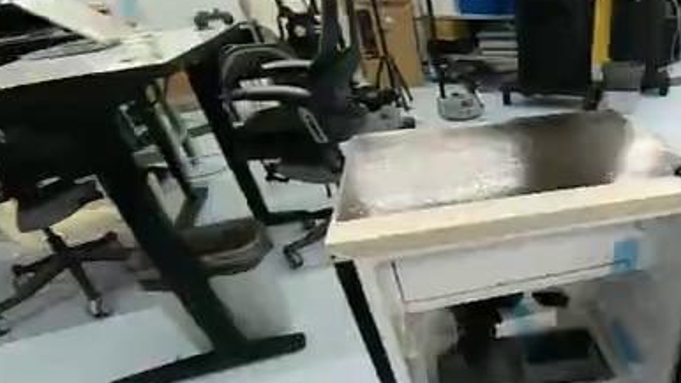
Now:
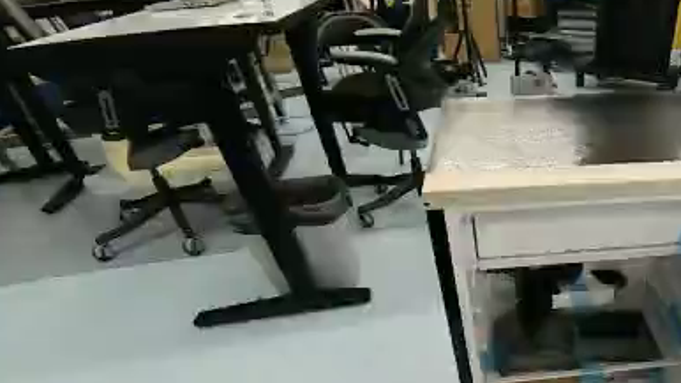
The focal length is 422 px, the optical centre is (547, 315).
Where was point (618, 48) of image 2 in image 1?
[540, 66]
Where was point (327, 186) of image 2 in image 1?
[243, 229]
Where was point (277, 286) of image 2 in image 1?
[197, 344]
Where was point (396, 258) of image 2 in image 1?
[329, 299]
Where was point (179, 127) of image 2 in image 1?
[73, 181]
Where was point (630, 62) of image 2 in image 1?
[553, 79]
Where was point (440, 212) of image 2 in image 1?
[349, 264]
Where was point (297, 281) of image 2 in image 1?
[218, 336]
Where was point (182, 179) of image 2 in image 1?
[81, 236]
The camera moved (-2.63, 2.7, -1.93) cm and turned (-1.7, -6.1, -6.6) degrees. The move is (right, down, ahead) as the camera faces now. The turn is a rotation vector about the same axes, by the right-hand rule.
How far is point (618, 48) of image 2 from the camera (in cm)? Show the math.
In image 1: (540, 66)
Lens distortion: small
With the camera's turn undone = (540, 66) rotated by (1.7, 6.1, 6.6) degrees = (615, 50)
Shift in x = 615 − 618 = -3 px, too small to triangulate
Depth by eye ≈ 373.6 cm
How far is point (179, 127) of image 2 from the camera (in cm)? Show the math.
In image 1: (73, 181)
Lens distortion: too large to triangulate
Depth by eye ≈ 180.4 cm
